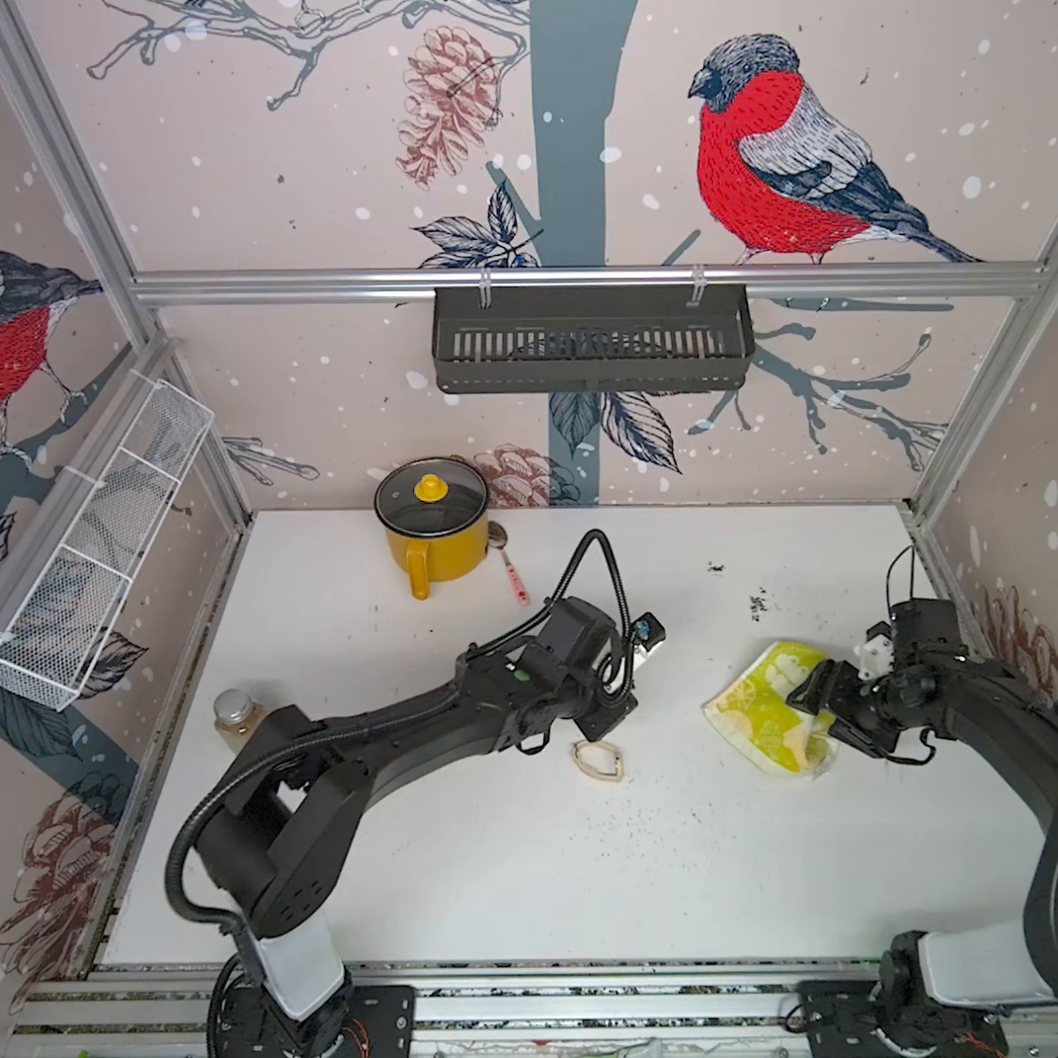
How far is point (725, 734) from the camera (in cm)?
95.8
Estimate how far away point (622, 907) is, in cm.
84.2
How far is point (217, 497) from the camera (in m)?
1.208
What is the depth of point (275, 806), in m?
0.502
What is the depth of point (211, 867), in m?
0.480
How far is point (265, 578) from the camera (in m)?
1.169
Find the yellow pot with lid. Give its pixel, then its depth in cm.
(433, 511), 110.4 cm
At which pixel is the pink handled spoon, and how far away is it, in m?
(497, 534), 1.187 m
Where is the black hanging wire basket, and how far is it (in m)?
(587, 343), 1.062 m
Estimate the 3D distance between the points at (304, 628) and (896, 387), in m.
0.971
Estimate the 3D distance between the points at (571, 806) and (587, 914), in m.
0.125
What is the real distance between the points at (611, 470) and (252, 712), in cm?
67.7
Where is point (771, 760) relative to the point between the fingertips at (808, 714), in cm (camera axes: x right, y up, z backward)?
-4.6, -5.8, -0.4
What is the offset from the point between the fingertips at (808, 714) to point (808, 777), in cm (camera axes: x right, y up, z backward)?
0.9, -8.6, -2.3
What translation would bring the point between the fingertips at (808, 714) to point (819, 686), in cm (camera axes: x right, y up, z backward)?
-1.7, 4.9, 7.9
